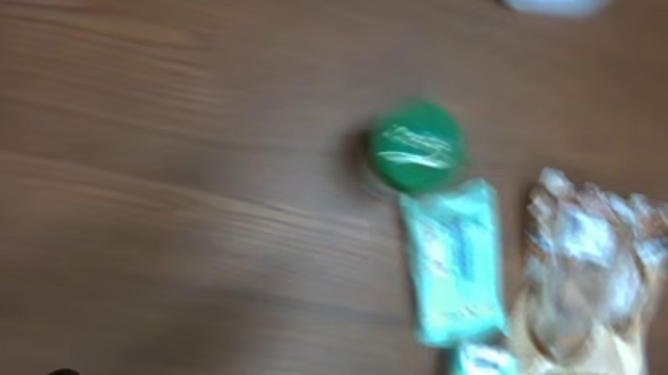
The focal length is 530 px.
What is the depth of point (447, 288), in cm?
43.0
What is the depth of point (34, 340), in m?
0.380
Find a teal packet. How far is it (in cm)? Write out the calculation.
Position in the image: (452, 215)
Endpoints: (447, 193), (466, 340)
Apparent span = √((466 - 447)² + (340 - 193)²) = 148 px
Physical span ≈ 12.5 cm
Depth = focal length · physical span / apparent span = 530 · 12.5 / 148 = 44.8 cm
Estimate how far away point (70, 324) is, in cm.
38.6
